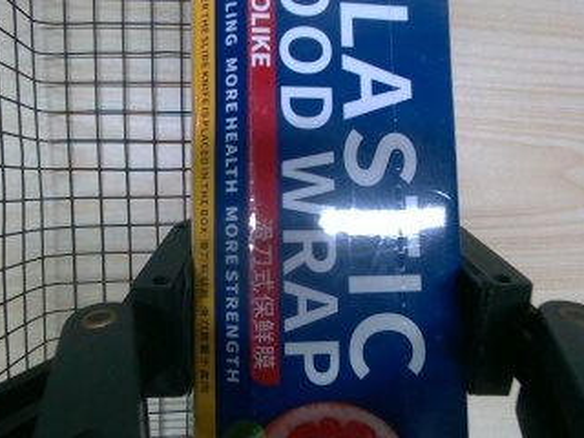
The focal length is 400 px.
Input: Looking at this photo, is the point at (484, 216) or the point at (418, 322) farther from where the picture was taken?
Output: the point at (484, 216)
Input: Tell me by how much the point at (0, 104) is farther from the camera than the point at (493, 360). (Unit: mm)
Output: ~90 millimeters
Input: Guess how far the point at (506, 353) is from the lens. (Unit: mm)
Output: ~70 millimeters
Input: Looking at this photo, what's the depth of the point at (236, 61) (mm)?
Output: ~70 millimeters
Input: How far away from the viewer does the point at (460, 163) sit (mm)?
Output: ~201 millimeters
